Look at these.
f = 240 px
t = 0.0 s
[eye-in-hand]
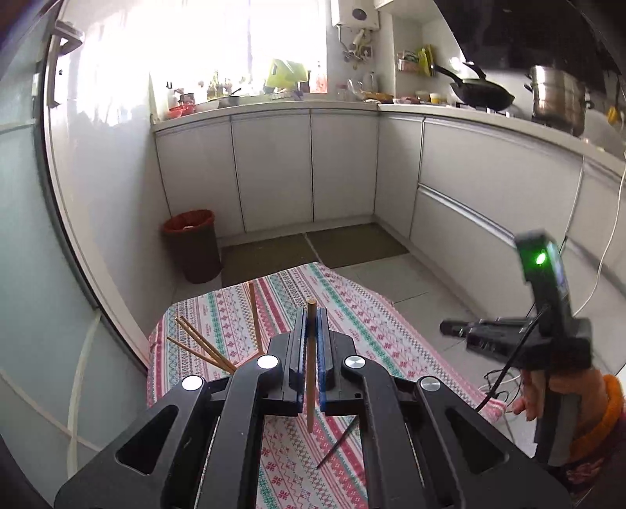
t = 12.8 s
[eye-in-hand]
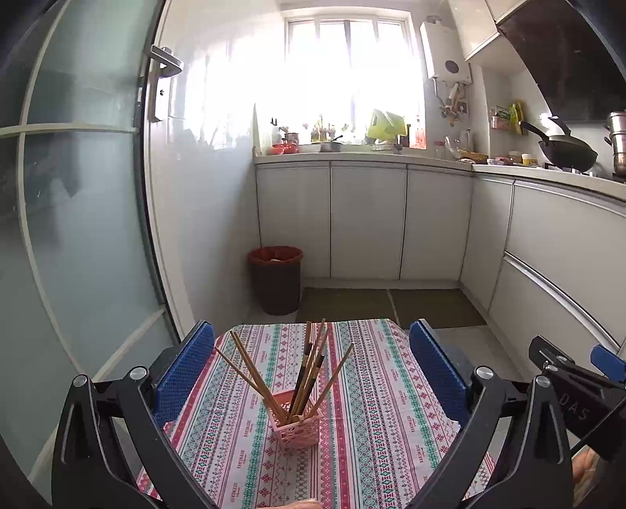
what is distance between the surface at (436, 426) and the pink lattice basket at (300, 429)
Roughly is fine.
Around 264 mm.
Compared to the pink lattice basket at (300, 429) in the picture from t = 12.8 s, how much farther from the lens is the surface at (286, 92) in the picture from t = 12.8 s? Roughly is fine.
Looks like 1277 mm.
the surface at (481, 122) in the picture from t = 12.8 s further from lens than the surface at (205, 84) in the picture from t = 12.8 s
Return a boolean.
true
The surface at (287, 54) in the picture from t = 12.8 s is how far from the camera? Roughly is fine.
Depth: 1466 mm.
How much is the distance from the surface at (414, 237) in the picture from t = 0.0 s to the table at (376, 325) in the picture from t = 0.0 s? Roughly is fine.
About 753 mm apart.
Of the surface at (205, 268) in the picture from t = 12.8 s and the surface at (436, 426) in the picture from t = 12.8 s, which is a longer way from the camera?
Looks like the surface at (205, 268) in the picture from t = 12.8 s.
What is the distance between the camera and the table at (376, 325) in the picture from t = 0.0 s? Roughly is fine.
Depth: 523 mm.
